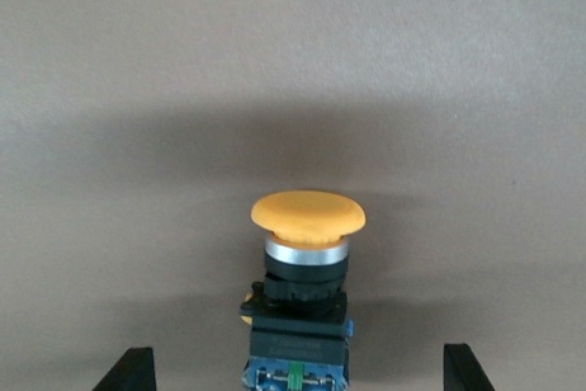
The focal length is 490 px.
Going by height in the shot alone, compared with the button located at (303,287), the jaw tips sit lower.
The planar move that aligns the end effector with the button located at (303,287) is 0.1 inches to the right and 0.8 inches up.
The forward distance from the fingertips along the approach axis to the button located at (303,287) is 0.3 inches.
